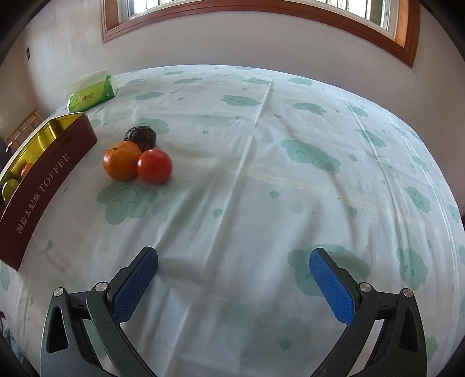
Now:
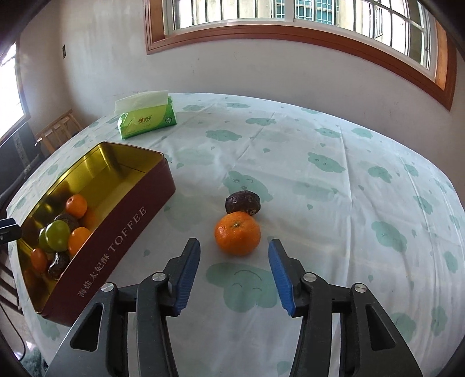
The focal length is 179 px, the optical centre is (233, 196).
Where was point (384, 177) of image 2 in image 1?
[314, 111]
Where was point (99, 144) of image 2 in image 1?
[48, 122]
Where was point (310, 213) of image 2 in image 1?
[203, 136]
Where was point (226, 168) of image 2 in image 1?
[139, 117]
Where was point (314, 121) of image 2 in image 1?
[245, 74]
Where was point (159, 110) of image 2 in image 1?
[99, 86]
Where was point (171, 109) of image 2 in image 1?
[109, 83]
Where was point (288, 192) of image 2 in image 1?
[186, 124]
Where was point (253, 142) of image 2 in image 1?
[171, 95]
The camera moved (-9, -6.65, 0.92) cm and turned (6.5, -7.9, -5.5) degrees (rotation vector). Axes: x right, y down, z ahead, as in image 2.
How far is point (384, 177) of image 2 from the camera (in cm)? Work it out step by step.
Match in image 1: (314, 111)
Lens distortion: too large to triangulate
Depth by eye ≈ 23.7 cm
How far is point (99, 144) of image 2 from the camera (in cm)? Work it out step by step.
Match in image 1: (48, 122)
Lens distortion: too large to triangulate
Depth by eye ≈ 23.7 cm
